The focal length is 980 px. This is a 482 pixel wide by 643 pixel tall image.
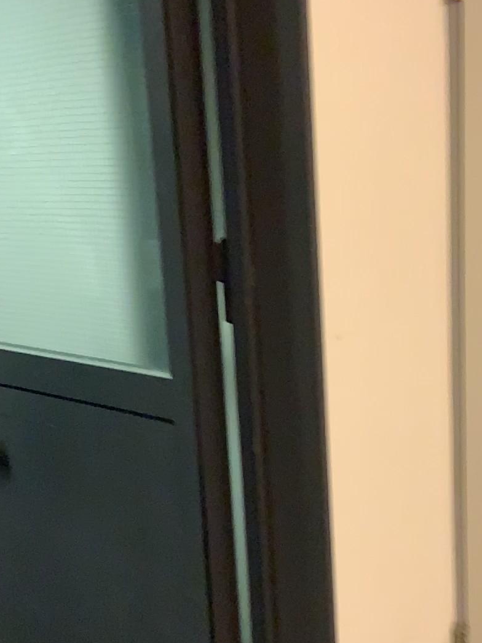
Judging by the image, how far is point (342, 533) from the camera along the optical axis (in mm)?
1847

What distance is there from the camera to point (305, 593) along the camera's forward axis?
173 cm

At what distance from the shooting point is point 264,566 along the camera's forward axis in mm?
1754

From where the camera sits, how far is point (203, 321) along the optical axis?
1718 millimetres

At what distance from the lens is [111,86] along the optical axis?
5.73 feet

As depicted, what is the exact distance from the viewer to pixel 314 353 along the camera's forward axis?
65.3 inches

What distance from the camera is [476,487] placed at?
7.41ft

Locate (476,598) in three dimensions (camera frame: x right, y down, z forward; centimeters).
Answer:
(57, 67, 231)

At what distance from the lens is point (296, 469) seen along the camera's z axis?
5.54 ft

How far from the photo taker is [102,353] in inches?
74.4

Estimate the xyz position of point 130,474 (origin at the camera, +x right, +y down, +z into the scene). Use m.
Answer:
(-0.21, 0.29, 1.90)

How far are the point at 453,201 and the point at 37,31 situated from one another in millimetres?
937

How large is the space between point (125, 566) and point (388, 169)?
3.10 ft

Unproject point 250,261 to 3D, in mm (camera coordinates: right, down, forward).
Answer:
(16, -99, 1650)

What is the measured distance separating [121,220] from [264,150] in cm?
32
